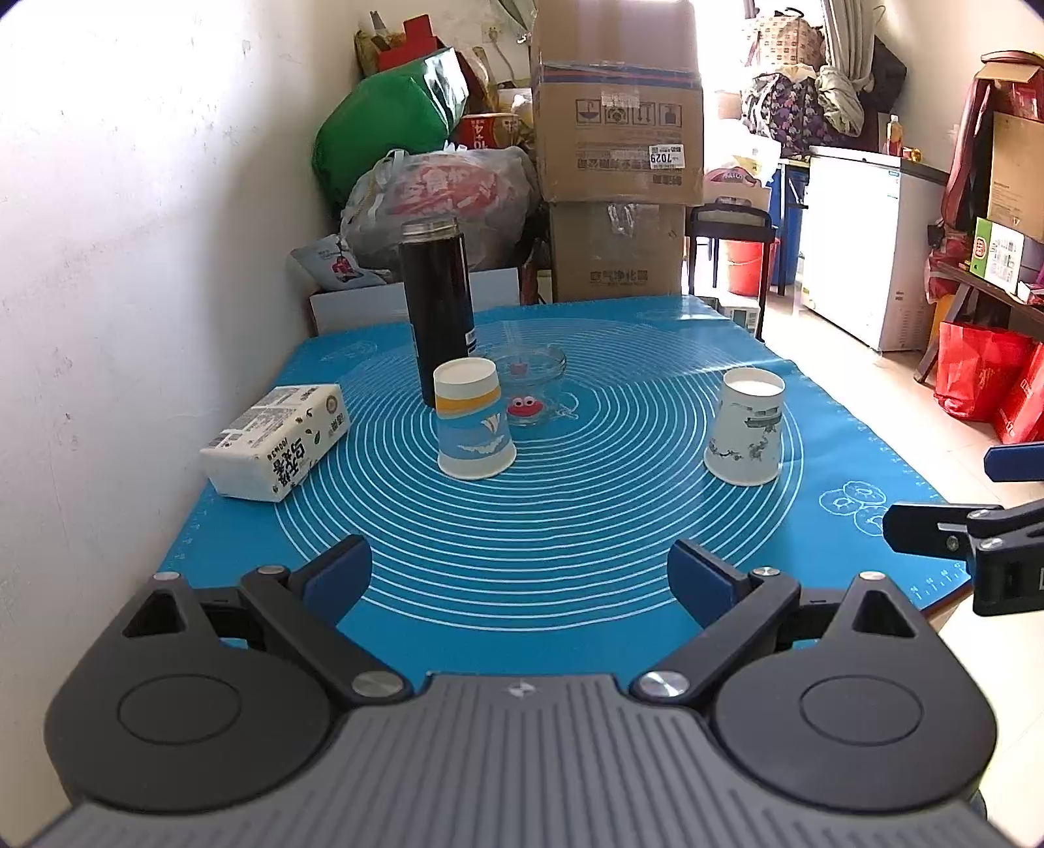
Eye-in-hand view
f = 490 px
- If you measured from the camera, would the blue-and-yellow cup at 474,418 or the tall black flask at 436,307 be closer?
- Pretty sure it's the blue-and-yellow cup.
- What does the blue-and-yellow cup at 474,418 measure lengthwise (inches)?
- I'd say 4 inches.
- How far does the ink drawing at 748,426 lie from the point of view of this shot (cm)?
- Roughly 34 centimeters.
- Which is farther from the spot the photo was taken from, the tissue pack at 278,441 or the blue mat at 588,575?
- The more distant is the tissue pack.
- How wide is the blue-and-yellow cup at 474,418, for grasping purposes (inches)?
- Around 2 inches, I'd say.
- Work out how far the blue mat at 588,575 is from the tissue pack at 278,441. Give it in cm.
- ~27 centimeters
